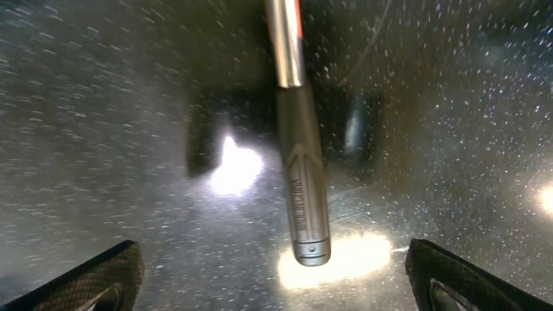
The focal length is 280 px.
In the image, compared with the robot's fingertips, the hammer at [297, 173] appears higher.
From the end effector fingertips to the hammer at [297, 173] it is 3.0 cm.
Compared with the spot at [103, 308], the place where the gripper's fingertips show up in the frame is higher.
